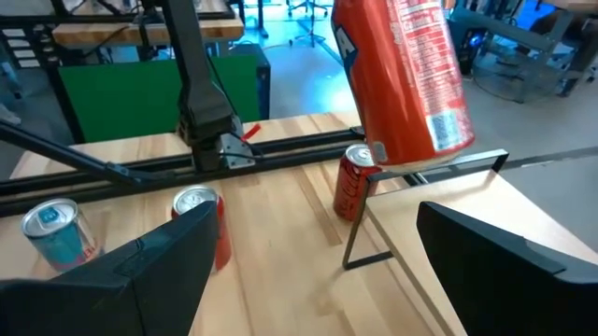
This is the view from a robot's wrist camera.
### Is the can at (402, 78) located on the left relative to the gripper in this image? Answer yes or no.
no

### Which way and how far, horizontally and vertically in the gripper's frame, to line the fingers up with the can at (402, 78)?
right 0.047 m, up 0.042 m

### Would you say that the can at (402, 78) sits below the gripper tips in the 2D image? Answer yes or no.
no

